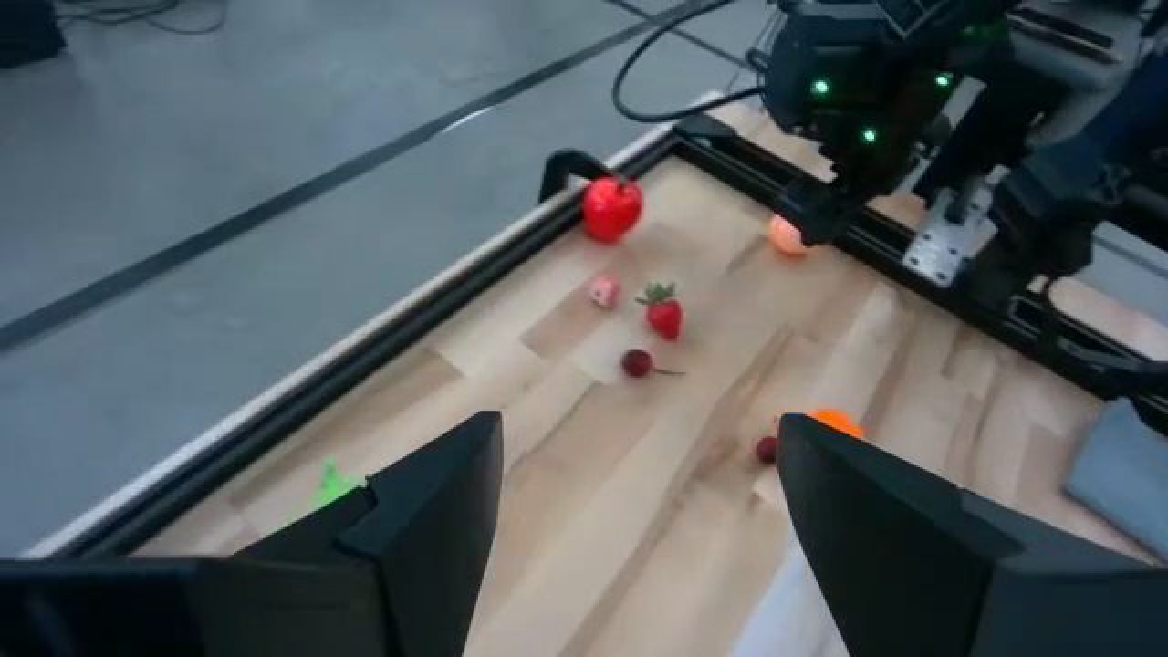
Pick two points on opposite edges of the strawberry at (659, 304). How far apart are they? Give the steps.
Actual size ≈ 5.2 cm
Edge pixels: (652, 283), (672, 340)
Size in pixels = sqrt((672 - 652)^2 + (340 - 283)^2) = 60 px
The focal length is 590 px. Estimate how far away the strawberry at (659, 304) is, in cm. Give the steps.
Distance from the camera = focal length * actual size / size in pixels = 590 * 5.2 / 60 = 51.1 cm
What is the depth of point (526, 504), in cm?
40.2
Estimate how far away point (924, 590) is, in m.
0.067
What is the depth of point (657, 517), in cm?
41.2
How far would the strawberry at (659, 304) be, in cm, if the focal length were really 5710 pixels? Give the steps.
Distance from the camera = focal length * actual size / size in pixels = 5710 * 5.2 / 60 = 494.9 cm
